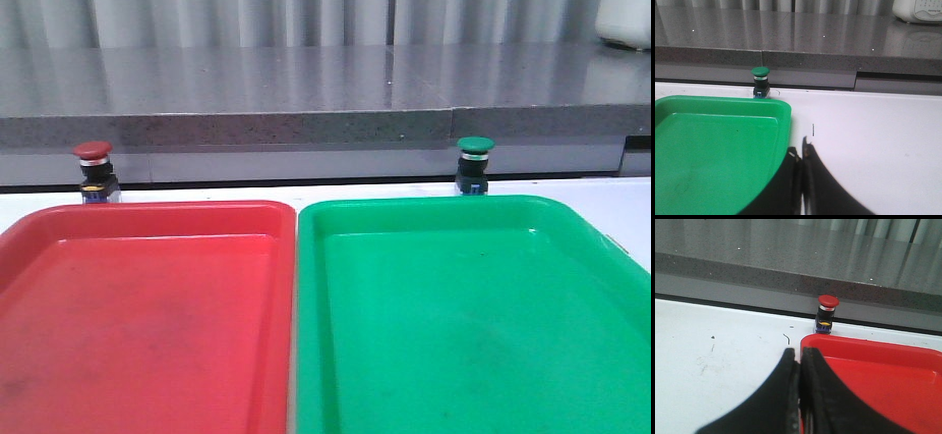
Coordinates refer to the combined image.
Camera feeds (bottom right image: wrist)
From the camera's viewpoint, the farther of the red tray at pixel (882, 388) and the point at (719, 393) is the red tray at pixel (882, 388).
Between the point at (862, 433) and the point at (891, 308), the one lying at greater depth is the point at (891, 308).
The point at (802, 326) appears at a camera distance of 521 mm.
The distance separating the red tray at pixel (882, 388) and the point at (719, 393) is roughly 228 mm.
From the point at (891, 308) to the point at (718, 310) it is 356 mm.
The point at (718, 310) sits 526 mm from the camera.
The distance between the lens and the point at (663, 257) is 488 mm.
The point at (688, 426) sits 291 mm from the camera.
